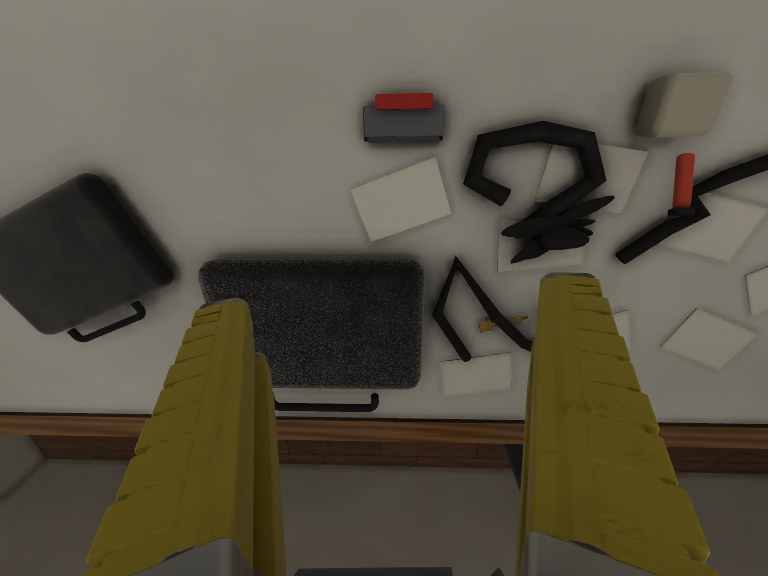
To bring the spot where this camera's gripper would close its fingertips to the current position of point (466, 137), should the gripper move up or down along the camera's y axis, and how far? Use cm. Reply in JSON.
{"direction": "up", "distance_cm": 19.0}

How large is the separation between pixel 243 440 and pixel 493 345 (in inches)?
18.07

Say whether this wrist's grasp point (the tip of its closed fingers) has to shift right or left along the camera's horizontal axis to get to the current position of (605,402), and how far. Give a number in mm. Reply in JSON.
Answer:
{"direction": "right", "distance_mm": 45}

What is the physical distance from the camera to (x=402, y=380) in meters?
0.465

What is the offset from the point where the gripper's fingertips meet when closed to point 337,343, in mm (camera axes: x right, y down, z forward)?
(-68, 59, 294)

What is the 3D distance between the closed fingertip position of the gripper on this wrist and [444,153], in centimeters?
29.4

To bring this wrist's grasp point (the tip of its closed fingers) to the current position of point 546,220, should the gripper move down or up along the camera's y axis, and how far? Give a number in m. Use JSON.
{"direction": "up", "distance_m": 0.096}

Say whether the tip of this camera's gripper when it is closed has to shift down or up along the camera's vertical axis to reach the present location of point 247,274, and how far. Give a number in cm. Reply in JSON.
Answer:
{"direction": "up", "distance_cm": 3.5}

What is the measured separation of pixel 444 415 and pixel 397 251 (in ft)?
1.020

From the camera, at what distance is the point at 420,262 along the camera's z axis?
0.432m

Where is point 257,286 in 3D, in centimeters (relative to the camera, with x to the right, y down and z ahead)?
(-16.1, -0.2, 40.6)

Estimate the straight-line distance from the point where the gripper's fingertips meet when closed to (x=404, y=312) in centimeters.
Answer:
27.1

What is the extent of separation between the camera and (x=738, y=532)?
4.680ft

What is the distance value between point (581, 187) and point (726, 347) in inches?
14.36

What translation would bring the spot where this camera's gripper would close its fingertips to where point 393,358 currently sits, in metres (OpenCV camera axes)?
(0.009, 0.082, 0.302)

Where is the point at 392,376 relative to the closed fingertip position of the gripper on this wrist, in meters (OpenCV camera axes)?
(0.008, 0.111, 0.316)

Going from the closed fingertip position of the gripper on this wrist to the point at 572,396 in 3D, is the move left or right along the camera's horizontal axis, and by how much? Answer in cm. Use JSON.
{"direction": "right", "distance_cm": 3.9}

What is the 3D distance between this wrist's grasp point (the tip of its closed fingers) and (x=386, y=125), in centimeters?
28.0

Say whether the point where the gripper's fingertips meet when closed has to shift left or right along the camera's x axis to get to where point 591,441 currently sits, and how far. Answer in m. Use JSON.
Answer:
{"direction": "right", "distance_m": 0.037}

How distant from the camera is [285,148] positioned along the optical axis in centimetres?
37.6
